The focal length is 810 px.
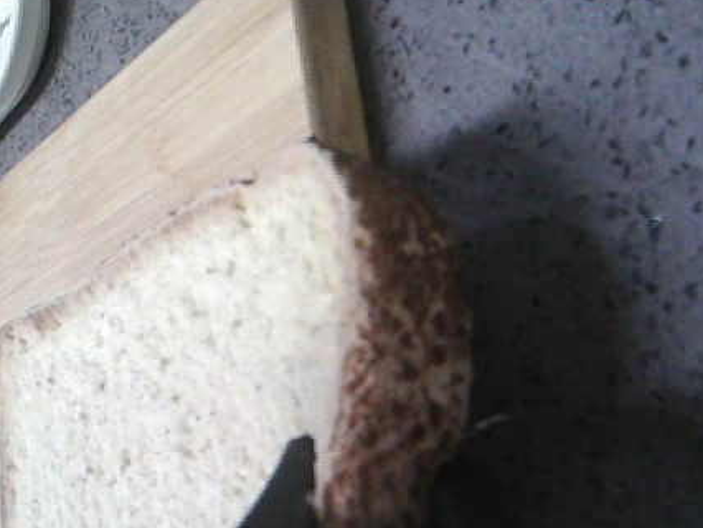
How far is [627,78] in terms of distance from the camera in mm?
132

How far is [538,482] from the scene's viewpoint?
13.2 centimetres

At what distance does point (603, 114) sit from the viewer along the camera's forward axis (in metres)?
0.134

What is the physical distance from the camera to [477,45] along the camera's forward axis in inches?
6.10

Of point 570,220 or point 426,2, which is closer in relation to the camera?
point 570,220

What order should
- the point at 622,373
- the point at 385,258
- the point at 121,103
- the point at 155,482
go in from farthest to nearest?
1. the point at 121,103
2. the point at 155,482
3. the point at 622,373
4. the point at 385,258

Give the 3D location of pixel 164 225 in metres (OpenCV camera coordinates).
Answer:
(-0.036, -0.008, 0.158)

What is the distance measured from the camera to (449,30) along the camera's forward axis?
0.160m

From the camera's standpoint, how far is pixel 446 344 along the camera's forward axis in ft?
0.327

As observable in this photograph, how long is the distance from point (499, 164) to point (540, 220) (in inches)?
0.56

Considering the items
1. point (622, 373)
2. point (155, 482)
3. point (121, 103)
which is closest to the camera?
point (622, 373)

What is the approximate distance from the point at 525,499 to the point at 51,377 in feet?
0.342

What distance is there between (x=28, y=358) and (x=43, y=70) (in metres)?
0.141

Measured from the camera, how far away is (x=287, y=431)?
12.4cm

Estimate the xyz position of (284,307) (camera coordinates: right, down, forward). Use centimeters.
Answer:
(-1.0, 0.7, 12.7)

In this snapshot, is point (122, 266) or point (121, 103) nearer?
point (122, 266)

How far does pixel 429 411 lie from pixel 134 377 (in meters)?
0.078

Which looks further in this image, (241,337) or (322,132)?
(322,132)

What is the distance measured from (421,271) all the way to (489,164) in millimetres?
53

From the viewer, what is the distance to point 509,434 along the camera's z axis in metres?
0.137

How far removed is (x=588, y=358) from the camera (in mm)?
129

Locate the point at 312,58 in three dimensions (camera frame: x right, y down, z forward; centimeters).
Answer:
(-0.8, -4.1, 16.5)

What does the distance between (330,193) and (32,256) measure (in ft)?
0.484
